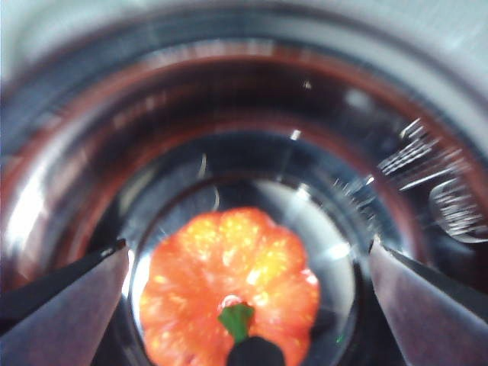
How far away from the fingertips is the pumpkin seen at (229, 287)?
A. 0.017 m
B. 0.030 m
A
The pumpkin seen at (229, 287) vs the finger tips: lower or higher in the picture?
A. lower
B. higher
A
